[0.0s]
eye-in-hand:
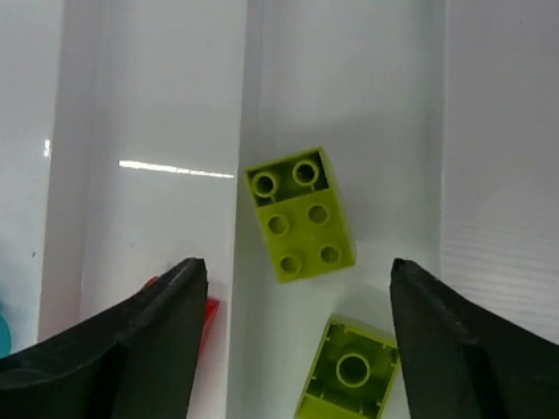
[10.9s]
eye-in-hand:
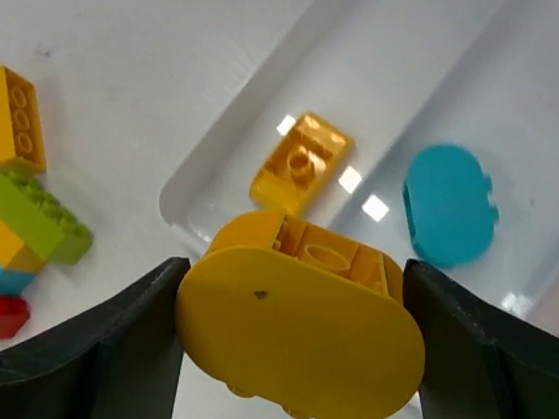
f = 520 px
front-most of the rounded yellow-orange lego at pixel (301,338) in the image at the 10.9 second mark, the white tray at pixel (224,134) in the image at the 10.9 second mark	the rounded yellow-orange lego
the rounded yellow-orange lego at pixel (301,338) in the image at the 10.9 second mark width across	0.059 m
